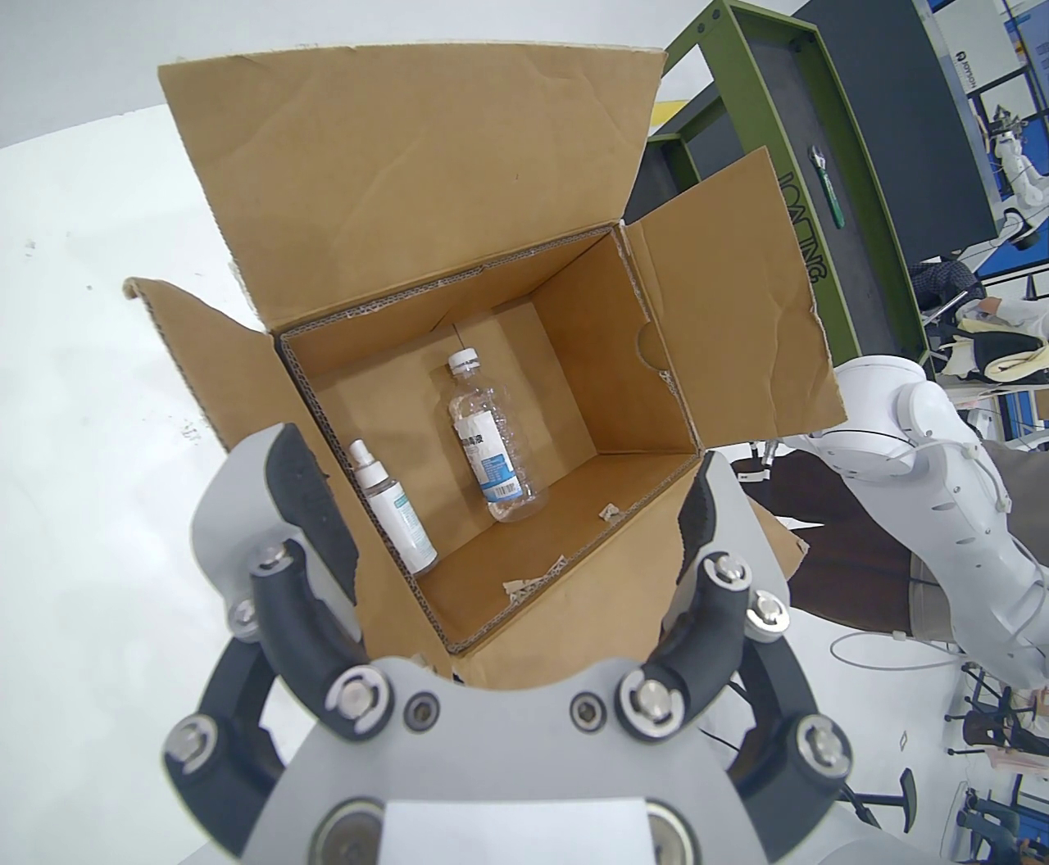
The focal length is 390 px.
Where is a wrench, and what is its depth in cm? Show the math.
Position in the image: (827, 185)
Opposite edges: (812, 146), (844, 228)
Span in the image = √((844 - 812)² + (228 - 146)²) = 88 px
Real span ≈ 15.7 cm
Distance = focal length × real span / span in the image = 390 × 15.7 / 88 = 69.6 cm
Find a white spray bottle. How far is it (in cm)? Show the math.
Position in the image: (392, 508)
Opposite edges: (356, 440), (424, 569)
Span in the image = √((424 - 356)² + (569 - 440)²) = 146 px
Real span ≈ 13.7 cm
Distance = focal length × real span / span in the image = 390 × 13.7 / 146 = 36.6 cm
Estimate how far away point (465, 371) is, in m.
0.40
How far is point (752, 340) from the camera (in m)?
0.33
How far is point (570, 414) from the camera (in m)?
0.50
